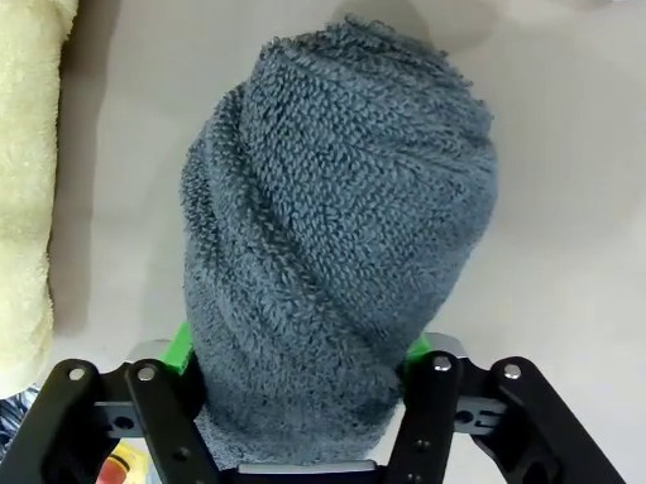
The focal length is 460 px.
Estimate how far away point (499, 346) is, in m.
0.16
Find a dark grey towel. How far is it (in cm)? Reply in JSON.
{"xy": [335, 244], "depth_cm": 9.1}
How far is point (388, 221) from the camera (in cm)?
8.9
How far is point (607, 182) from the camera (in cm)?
13.3
